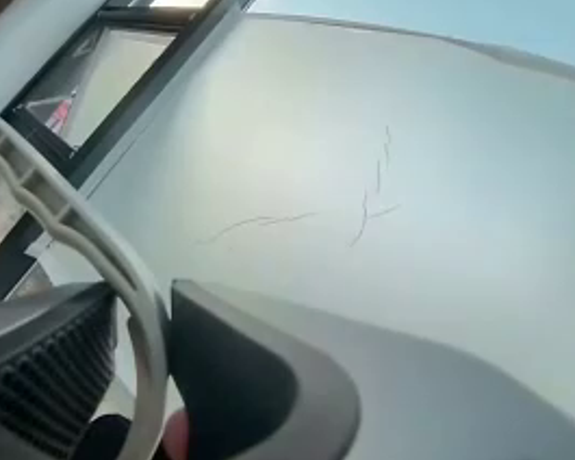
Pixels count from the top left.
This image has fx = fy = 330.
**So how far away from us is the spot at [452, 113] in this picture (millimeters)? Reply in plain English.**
The camera is separated from the spot at [452, 113] by 831 mm.

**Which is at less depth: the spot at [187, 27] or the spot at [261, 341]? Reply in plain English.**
Of the spot at [187, 27] and the spot at [261, 341], the lower depth value goes to the spot at [261, 341].

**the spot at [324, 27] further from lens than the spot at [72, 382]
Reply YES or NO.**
YES

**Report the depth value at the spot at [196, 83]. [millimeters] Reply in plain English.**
In camera coordinates, the spot at [196, 83] has a depth of 1078 mm.

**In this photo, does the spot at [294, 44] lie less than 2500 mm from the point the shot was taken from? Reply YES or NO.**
YES

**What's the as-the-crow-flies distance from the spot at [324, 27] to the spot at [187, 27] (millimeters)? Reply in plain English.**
The direct distance between the spot at [324, 27] and the spot at [187, 27] works out to 516 mm.

